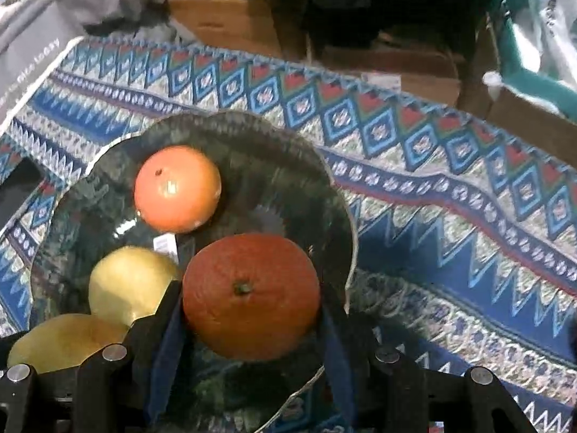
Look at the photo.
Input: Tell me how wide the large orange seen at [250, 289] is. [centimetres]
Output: Width-wise, the large orange seen at [250, 289] comes in at 4.4 centimetres.
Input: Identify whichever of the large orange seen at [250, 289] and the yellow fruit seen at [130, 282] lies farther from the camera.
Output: Between the yellow fruit seen at [130, 282] and the large orange seen at [250, 289], the one that lies farther from the camera is the yellow fruit.
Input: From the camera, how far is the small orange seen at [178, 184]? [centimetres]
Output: The distance between the lens and the small orange seen at [178, 184] is 22.8 centimetres.
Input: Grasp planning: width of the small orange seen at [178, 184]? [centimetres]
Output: The small orange seen at [178, 184] has a width of 6.5 centimetres.
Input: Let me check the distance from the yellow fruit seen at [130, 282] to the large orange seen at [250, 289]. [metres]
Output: The segment joining the yellow fruit seen at [130, 282] and the large orange seen at [250, 289] has a length of 0.120 metres.
